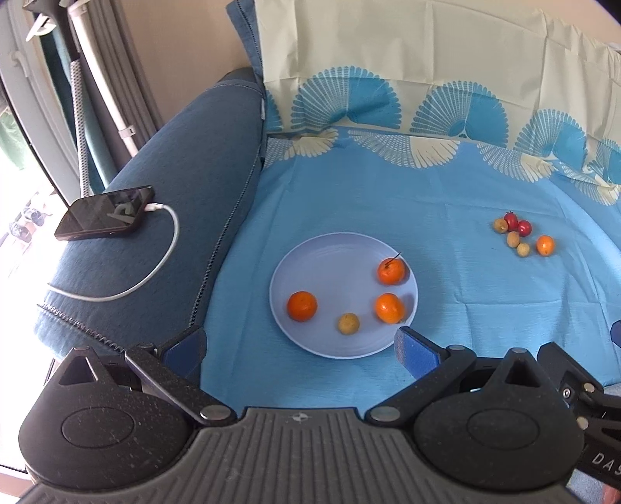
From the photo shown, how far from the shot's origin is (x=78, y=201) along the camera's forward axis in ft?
1.076

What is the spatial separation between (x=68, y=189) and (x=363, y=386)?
44.46 inches

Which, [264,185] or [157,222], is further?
[264,185]

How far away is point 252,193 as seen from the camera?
0.555 metres

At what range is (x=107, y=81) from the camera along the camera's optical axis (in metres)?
0.514

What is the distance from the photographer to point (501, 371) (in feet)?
0.230

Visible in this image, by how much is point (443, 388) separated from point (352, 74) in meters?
0.661

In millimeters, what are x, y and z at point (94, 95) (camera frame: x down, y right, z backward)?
(-446, -565, -534)

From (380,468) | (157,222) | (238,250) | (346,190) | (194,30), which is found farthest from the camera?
(194,30)

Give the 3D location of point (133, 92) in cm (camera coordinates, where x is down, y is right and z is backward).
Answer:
(-55.6, -56.4, -71.8)

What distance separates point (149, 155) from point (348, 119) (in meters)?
0.452

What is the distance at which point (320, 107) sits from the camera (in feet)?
1.979

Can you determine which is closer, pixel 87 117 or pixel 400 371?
pixel 400 371

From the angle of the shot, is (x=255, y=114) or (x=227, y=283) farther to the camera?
(x=255, y=114)

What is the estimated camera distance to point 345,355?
0.335 m

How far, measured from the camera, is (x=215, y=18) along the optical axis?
60.4 cm

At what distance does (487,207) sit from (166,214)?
0.553 m

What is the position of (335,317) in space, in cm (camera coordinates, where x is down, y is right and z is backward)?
(7.6, 4.2, -37.4)

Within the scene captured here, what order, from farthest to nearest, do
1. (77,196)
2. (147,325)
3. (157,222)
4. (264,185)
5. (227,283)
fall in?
(77,196) > (264,185) > (227,283) > (157,222) > (147,325)

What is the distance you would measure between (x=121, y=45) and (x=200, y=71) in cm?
30.7

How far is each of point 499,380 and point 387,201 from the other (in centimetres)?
47.7

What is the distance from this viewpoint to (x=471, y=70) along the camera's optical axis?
481mm

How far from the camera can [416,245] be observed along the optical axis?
0.444 metres
